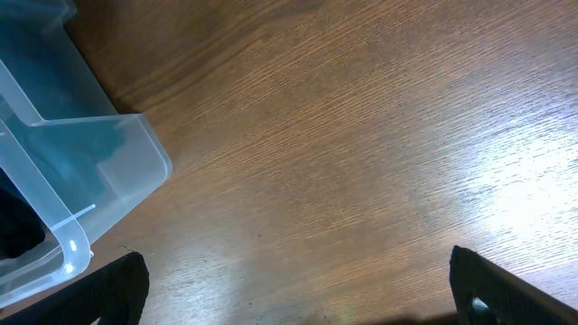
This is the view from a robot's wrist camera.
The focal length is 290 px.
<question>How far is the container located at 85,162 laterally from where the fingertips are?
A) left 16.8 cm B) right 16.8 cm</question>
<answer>A) left 16.8 cm</answer>
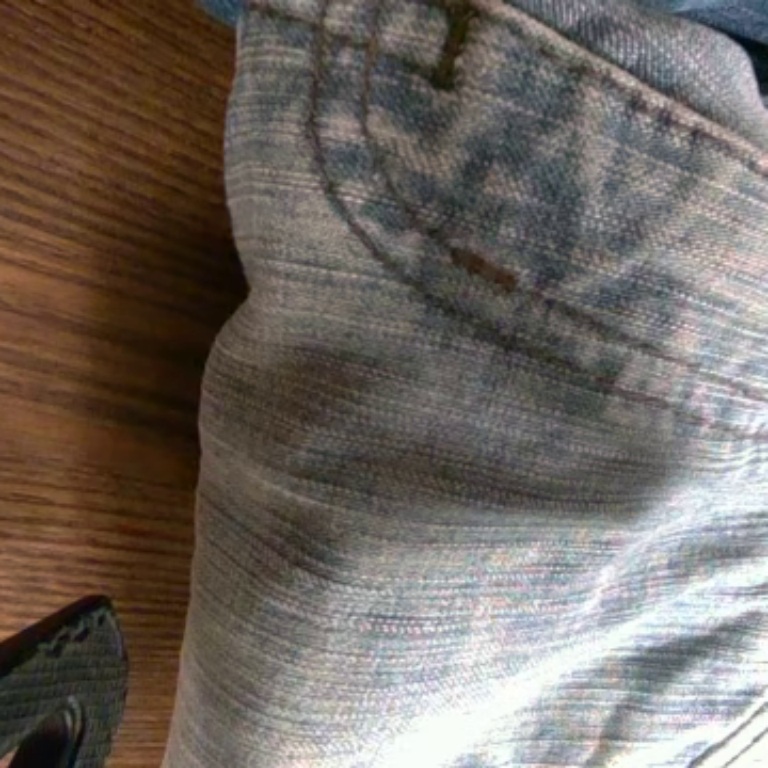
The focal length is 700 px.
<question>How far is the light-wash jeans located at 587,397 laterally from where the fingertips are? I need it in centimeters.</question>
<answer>right 1.7 cm</answer>
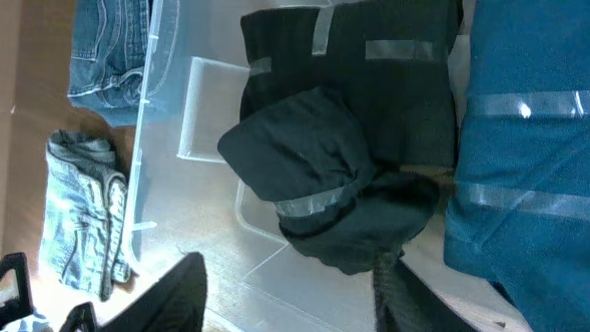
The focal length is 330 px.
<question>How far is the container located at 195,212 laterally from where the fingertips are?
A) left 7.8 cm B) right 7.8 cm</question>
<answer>A) left 7.8 cm</answer>
